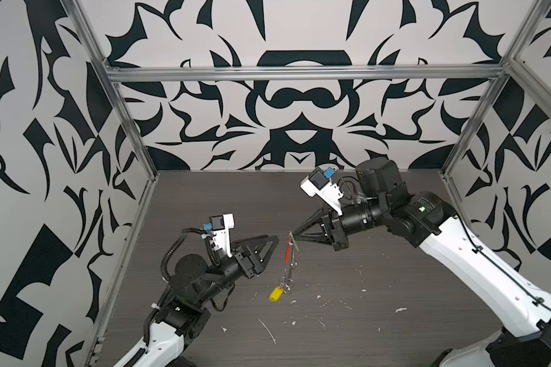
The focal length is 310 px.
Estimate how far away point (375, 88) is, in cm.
101.0
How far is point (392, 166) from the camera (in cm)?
52.1
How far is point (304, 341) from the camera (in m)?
0.831
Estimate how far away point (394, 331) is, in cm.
84.7
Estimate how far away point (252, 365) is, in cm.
80.1
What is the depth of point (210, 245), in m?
0.631
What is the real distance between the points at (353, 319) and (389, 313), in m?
0.106
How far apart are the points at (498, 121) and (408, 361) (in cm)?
77.4
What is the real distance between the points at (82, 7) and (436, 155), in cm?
124.0
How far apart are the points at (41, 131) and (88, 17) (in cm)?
35.9
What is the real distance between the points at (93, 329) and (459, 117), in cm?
135.9
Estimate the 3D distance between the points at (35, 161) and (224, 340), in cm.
63.0
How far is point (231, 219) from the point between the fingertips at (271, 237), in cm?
10.6
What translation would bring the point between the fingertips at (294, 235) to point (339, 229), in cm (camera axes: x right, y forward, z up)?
7.9, -7.0, 1.9
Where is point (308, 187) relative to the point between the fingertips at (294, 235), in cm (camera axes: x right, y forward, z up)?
2.5, -5.6, 9.4
